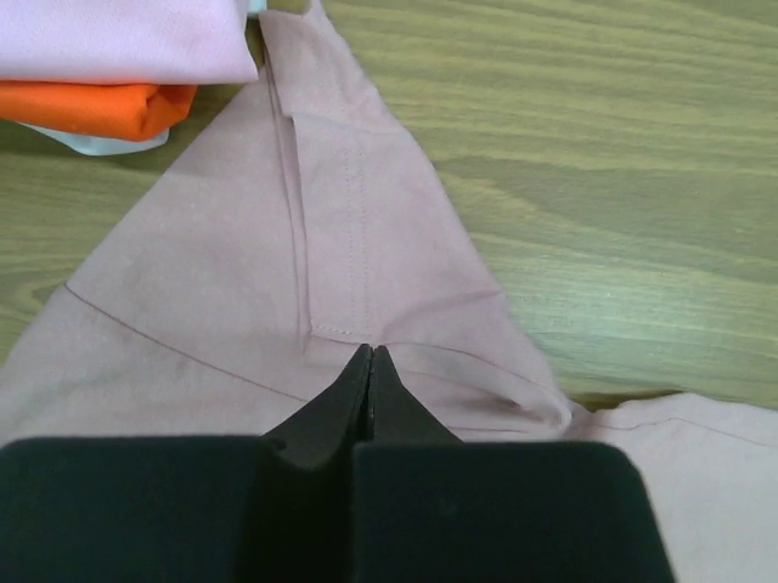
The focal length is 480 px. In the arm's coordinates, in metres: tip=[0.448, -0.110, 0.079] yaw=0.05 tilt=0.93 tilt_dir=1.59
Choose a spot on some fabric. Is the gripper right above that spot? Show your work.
Fabric: pixel (123, 112)
Where the gripper would land: (372, 347)
Offset right in the picture ≈ -0.080 m
Offset up in the picture ≈ 0.080 m
Picture right, in the arm's axes = (cos(yaw), sin(yaw)) = (cos(0.05), sin(0.05)) = (0.999, 0.050)
Picture up, in the arm's axes = (-sin(yaw), cos(yaw)) = (-0.050, 0.999)
Move = offset right × picture right + offset up × picture up = -0.080 × (0.999, 0.050) + 0.080 × (-0.050, 0.999) = (-0.084, 0.076) m
Goal = tip + move = (0.448, -0.110) + (-0.084, 0.076) = (0.364, -0.034) m
Distance to move = √((-0.084)² + 0.076²) = 0.113 m
Lined up (within 0.02 m)? 0.113 ≥ 0.02, so no
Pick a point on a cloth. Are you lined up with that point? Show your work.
Cloth: pixel (300, 237)
Where the gripper would land: (372, 347)
Offset right in the picture ≈ -0.032 m
Offset up in the picture ≈ 0.049 m
Picture right, in the arm's axes = (cos(yaw), sin(yaw)) = (cos(0.05), sin(0.05)) = (0.999, 0.050)
Picture up, in the arm's axes = (-sin(yaw), cos(yaw)) = (-0.050, 0.999)
Move = offset right × picture right + offset up × picture up = -0.032 × (0.999, 0.050) + 0.049 × (-0.050, 0.999) = (-0.034, 0.047) m
Goal = tip + move = (0.448, -0.110) + (-0.034, 0.047) = (0.414, -0.063) m
Distance to move = √((-0.034)² + 0.047²) = 0.058 m
Lined up (within 0.02 m)? 0.058 ≥ 0.02, so no
